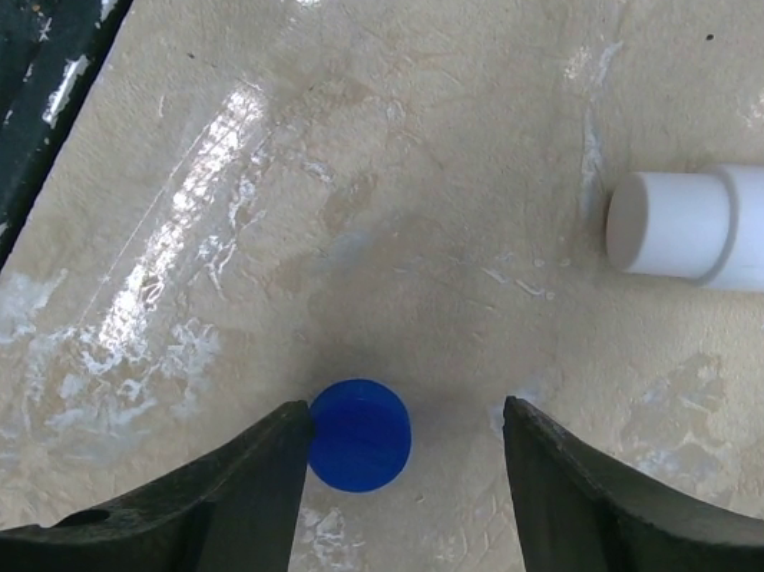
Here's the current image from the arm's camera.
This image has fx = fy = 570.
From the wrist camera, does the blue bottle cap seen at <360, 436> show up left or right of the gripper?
The blue bottle cap seen at <360, 436>? left.

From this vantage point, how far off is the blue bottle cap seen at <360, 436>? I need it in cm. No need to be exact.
The camera is 15 cm from the blue bottle cap seen at <360, 436>.

